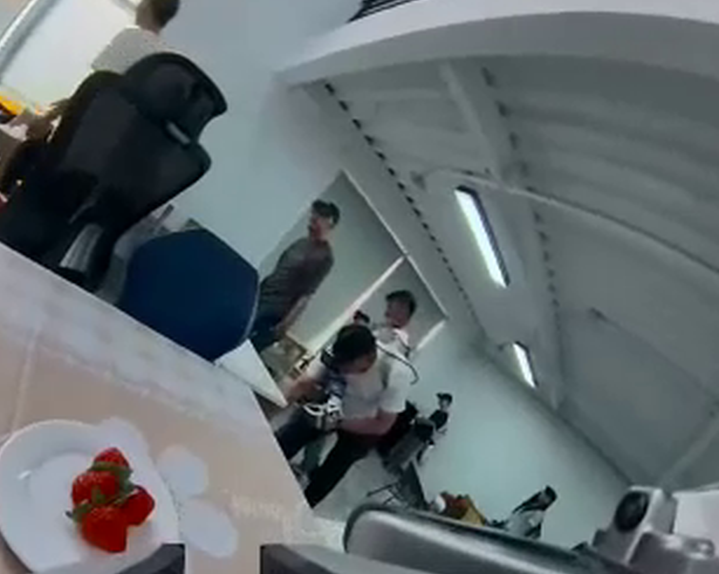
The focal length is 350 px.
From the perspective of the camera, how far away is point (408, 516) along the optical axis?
114 mm

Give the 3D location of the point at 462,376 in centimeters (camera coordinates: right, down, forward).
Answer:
(145.8, 117.0, 501.1)

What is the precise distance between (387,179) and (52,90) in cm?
386.7

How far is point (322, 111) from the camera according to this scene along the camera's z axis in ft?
12.761

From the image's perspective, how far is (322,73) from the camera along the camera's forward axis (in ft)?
9.979

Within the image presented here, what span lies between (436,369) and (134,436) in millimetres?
5092

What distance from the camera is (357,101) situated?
143.73 inches

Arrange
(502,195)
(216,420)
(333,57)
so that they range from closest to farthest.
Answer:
(216,420), (333,57), (502,195)

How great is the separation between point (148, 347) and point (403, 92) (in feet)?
10.377

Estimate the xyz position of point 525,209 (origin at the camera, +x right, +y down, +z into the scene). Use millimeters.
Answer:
(1381, -657, 3095)

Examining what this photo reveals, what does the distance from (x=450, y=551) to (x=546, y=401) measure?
541.4 cm

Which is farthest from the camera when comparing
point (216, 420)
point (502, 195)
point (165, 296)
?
point (502, 195)

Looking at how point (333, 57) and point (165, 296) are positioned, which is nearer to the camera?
point (165, 296)

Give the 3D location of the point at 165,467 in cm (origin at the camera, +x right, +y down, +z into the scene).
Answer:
(-18.2, 17.5, 27.6)

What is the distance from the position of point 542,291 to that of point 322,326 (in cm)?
277.6

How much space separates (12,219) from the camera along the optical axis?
655 mm

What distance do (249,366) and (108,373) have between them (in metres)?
1.232

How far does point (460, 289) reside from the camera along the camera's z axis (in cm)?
590.9

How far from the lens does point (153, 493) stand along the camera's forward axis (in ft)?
0.769

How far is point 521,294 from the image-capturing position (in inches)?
168.24

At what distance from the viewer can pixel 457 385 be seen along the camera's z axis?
16.207 feet

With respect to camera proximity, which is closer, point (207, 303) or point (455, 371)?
point (207, 303)
